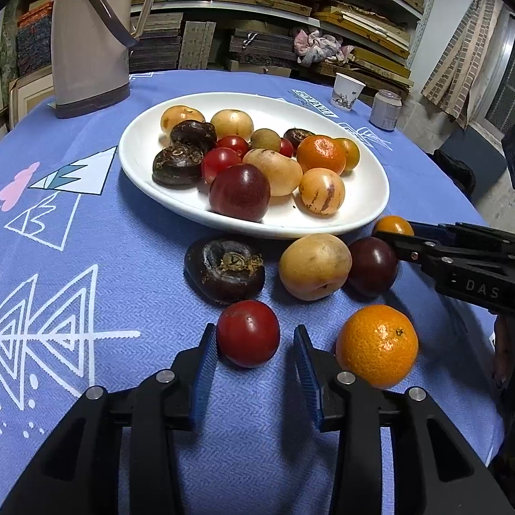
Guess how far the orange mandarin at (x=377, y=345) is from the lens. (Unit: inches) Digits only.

4.0

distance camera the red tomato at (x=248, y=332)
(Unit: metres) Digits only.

0.106

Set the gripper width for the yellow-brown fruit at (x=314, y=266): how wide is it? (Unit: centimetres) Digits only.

4.1

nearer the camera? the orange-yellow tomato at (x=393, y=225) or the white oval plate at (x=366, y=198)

orange-yellow tomato

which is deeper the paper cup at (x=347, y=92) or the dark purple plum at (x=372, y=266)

paper cup

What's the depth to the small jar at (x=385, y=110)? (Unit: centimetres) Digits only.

39.2

